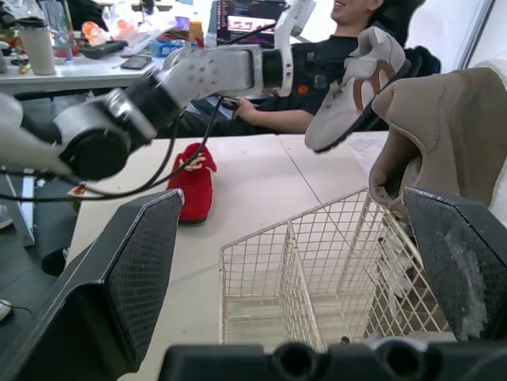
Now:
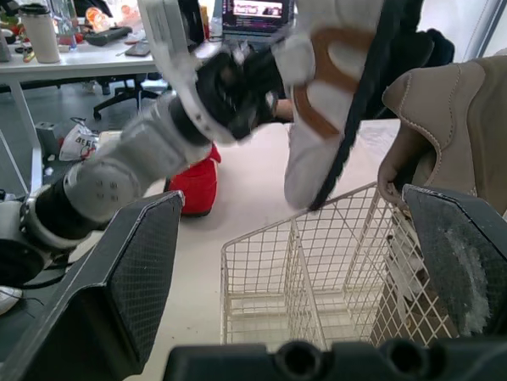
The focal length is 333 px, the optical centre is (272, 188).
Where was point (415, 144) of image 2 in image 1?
[403, 149]
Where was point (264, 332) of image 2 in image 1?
[261, 334]
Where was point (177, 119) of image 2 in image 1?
moved
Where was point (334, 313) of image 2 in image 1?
[328, 316]
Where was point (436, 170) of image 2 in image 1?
[422, 171]
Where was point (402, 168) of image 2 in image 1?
[391, 172]
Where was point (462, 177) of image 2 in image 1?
[446, 178]
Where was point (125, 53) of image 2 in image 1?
[121, 65]
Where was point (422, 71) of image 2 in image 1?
[407, 81]
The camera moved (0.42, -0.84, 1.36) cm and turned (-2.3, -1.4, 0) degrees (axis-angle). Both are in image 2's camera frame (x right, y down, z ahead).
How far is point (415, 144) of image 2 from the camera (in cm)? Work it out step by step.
In image 1: (403, 149)
Lens distortion: small
Corrected for the turn = (403, 149) rotated by (2.3, 1.4, 0) degrees = (413, 135)
Parallax in y = 135 − 144 = -9 px, too small to triangulate
Estimated depth ≈ 23.0 cm
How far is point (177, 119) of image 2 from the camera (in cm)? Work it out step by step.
In image 1: it moved, so can't triangulate
Estimated depth ≈ 24.5 cm
